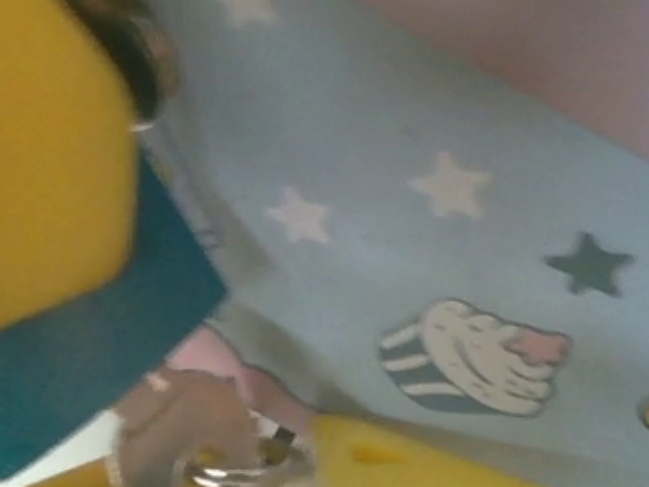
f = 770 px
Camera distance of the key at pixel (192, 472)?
3.0 inches

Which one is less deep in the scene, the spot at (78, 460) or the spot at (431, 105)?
the spot at (431, 105)

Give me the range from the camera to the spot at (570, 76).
2.5 inches

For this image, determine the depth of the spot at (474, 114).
2.7 inches

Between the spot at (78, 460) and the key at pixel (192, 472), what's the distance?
3.1 inches

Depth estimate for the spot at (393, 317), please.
3.5 inches

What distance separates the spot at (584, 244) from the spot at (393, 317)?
0.9 inches

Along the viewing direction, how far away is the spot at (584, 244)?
3.0 inches

